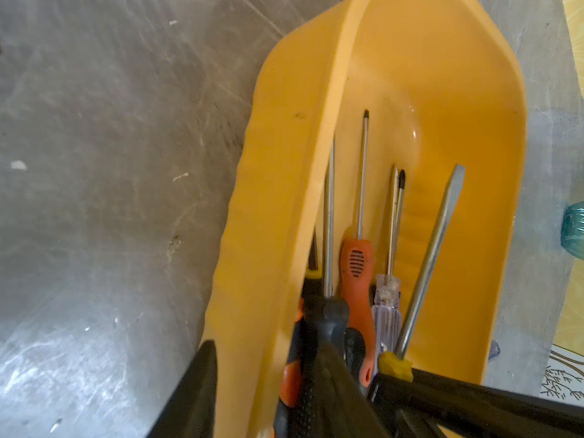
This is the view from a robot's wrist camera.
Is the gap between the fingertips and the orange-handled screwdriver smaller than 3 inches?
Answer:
No
